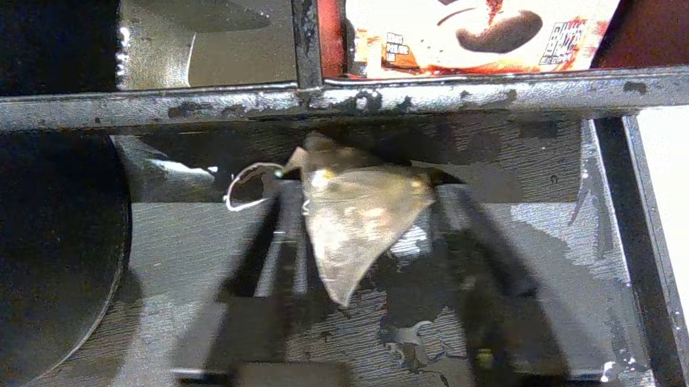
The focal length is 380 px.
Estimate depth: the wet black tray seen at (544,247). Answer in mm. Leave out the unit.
132
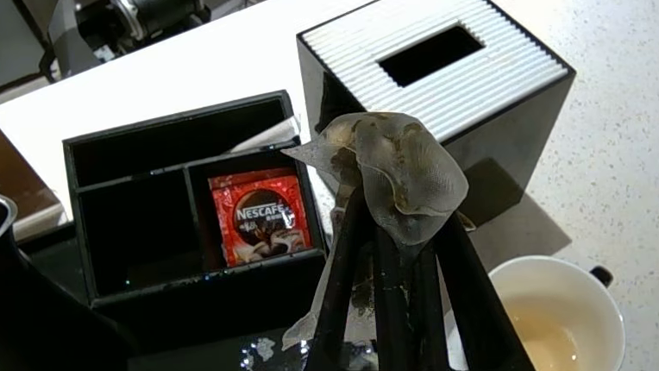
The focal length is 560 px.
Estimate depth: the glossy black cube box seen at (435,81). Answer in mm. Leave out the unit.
359
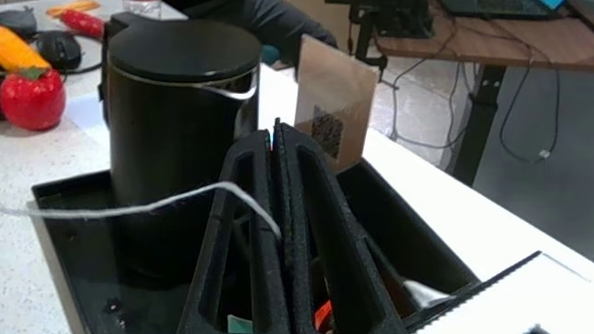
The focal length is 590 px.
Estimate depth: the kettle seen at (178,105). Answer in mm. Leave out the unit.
407
